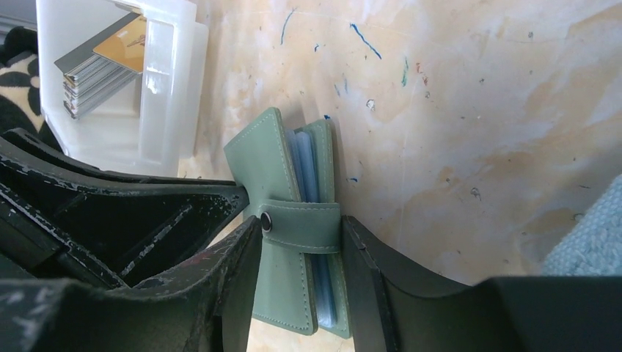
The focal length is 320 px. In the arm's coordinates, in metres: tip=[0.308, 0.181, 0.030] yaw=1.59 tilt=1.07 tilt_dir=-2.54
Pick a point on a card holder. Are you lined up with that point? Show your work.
Card holder: at (301, 236)
Where the gripper would land if lowered vertically: (302, 221)
Gap right in the picture ~ 0.007 m
Gap up in the picture ~ -0.005 m
Picture right, in the arm's axes = (cos(yaw), sin(yaw)) = (cos(1.59), sin(1.59)) = (-0.019, 1.000)
Picture up, in the arm's axes = (-sin(yaw), cos(yaw)) = (-1.000, -0.019)
Move = gap right * picture right + gap up * picture up = 0.007 * (-0.019, 1.000) + (-0.005) * (-1.000, -0.019) = (0.005, 0.007) m
Target = tip + move = (0.308, 0.181) + (0.005, 0.007) = (0.313, 0.188) m
Length of the move = sqrt(0.005**2 + 0.007**2) = 0.009 m
Lined up (within 0.02 m)? 0.009 < 0.02, so yes
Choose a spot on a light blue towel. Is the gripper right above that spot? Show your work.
Light blue towel: at (586, 256)
Where the gripper would land if lowered vertically: (302, 221)
Gap right in the picture ~ 0.101 m
Gap up in the picture ~ 0.005 m, after correcting for the viewing angle (in raw pixels, the point is below the landing spot)
Picture right, in the arm's axes = (cos(yaw), sin(yaw)) = (cos(1.59), sin(1.59)) = (-0.019, 1.000)
Picture up, in the arm's axes = (-sin(yaw), cos(yaw)) = (-1.000, -0.019)
Move = gap right * picture right + gap up * picture up = 0.101 * (-0.019, 1.000) + 0.005 * (-1.000, -0.019) = (-0.007, 0.101) m
Target = tip + move = (0.308, 0.181) + (-0.007, 0.101) = (0.301, 0.282) m
Length of the move = sqrt((-0.007)**2 + 0.101**2) = 0.101 m
Lined up (within 0.02 m)? 0.101 >= 0.02, so no
